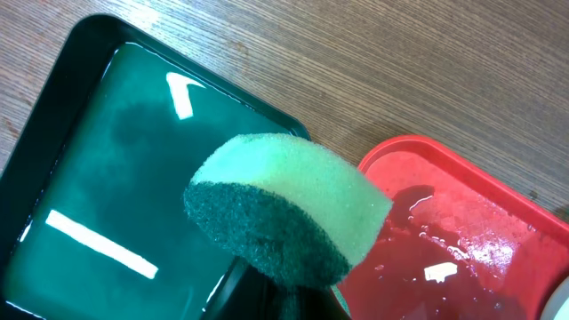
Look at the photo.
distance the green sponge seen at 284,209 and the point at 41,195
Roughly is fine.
Somewhere around 11 inches.

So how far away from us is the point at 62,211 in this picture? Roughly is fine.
10 inches.

